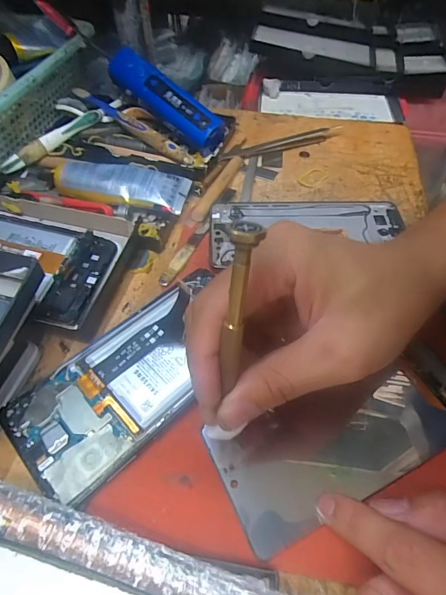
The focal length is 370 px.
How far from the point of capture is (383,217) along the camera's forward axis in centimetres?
31.7

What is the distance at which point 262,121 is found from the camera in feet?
1.419

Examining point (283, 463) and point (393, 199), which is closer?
point (283, 463)

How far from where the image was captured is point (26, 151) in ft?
1.121

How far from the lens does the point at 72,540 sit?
0.165 m

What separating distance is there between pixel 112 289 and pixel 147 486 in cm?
14.4

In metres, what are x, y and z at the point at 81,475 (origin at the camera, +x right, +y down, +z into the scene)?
(-0.073, 0.092, 0.193)

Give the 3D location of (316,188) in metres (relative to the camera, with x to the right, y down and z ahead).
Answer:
(0.091, -0.107, 0.362)

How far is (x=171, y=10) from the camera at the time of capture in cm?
71.7

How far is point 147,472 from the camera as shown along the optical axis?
0.653ft

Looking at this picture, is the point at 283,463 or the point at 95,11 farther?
the point at 95,11

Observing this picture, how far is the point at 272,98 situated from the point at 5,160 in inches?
13.79

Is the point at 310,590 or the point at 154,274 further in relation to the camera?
the point at 154,274

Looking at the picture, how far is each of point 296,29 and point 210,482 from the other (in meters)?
0.627

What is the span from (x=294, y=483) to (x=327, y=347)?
0.289ft

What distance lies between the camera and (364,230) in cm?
30.7

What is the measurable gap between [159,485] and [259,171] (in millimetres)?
292

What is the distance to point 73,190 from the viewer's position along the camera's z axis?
1.057 feet

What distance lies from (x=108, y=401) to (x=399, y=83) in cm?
54.3

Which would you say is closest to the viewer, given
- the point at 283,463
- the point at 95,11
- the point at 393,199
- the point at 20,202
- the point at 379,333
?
the point at 379,333

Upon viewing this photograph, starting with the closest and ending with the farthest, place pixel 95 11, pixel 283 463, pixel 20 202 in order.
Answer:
pixel 283 463, pixel 20 202, pixel 95 11

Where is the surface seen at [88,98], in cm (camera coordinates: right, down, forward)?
(-14.2, -21.1, 39.5)

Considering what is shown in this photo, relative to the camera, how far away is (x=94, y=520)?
0.169 m
